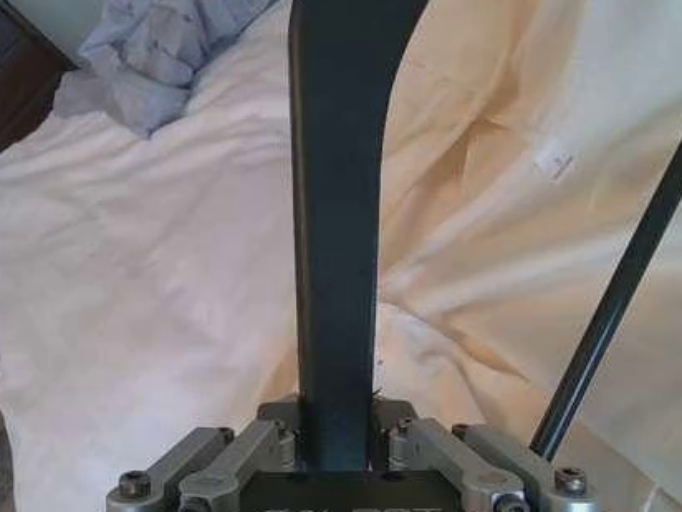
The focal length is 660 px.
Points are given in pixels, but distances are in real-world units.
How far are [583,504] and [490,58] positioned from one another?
384mm

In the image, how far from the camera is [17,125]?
2.466m

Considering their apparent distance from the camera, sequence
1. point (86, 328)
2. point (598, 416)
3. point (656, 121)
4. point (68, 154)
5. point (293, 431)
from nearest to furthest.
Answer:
1. point (293, 431)
2. point (598, 416)
3. point (656, 121)
4. point (86, 328)
5. point (68, 154)

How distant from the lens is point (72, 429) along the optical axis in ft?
1.522

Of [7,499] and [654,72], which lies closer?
[654,72]

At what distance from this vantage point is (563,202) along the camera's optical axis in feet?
1.004

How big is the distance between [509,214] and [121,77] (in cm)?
64.5

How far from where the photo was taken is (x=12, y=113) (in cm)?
245.3

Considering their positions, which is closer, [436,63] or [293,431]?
[293,431]

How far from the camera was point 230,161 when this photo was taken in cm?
59.8

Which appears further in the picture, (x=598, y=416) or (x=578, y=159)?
(x=578, y=159)

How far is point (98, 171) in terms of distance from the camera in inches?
33.75

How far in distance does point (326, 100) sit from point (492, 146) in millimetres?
199

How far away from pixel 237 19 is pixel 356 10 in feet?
2.330

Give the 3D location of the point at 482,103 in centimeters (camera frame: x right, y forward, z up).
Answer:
(8.9, 42.6, 9.7)

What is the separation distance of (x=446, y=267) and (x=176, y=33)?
0.612 metres

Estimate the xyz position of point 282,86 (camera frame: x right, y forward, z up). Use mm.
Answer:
(-57, 629, 162)

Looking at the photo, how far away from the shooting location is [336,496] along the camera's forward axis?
5.26 inches

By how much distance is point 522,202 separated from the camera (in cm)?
32.4

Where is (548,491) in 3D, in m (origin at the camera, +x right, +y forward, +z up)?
(0.040, 0.128, -0.046)

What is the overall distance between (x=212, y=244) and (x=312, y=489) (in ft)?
1.295

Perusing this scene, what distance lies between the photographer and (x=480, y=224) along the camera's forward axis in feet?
1.097

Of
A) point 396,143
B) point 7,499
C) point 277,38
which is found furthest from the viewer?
point 7,499
